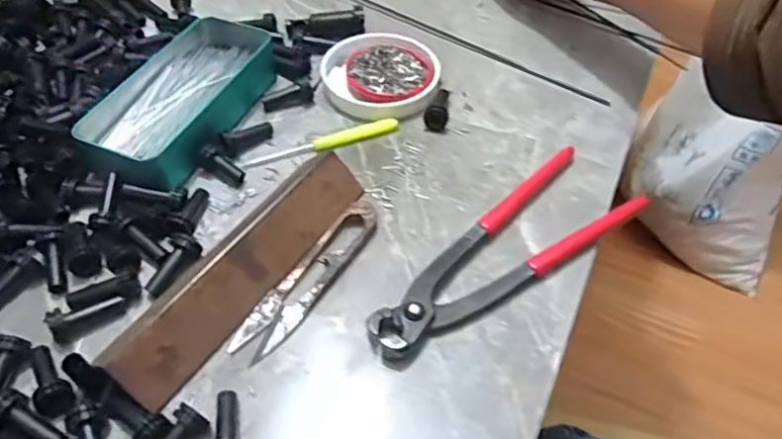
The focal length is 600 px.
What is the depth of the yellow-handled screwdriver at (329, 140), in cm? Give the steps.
Opposite edges: (241, 167), (398, 122)
Real size parallel to the image plane ~ 11.4 cm
Apparent size = sqrt((398 - 241)**2 + (167 - 122)**2) = 163 px
Distance = focal length * real size / apparent size = 600 * 11.4 / 163 = 42.0 cm
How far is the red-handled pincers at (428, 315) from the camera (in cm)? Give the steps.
Opposite edges: (401, 358), (624, 203)
Real size parallel to the image plane ~ 16.2 cm
Apparent size = sqrt((624 - 401)**2 + (358 - 203)**2) = 272 px
Distance = focal length * real size / apparent size = 600 * 16.2 / 272 = 35.7 cm
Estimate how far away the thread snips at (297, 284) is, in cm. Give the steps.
Opposite edges: (374, 202), (230, 356)
Real size parallel to the image plane ~ 12.2 cm
Apparent size = sqrt((374 - 230)**2 + (356 - 202)**2) = 211 px
Distance = focal length * real size / apparent size = 600 * 12.2 / 211 = 34.7 cm
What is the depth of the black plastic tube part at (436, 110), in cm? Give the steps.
Opposite edges: (440, 89), (438, 132)
Real size parallel to the image plane ~ 3.2 cm
Apparent size = sqrt((440 - 438)**2 + (132 - 89)**2) = 43 px
Distance = focal length * real size / apparent size = 600 * 3.2 / 43 = 44.7 cm
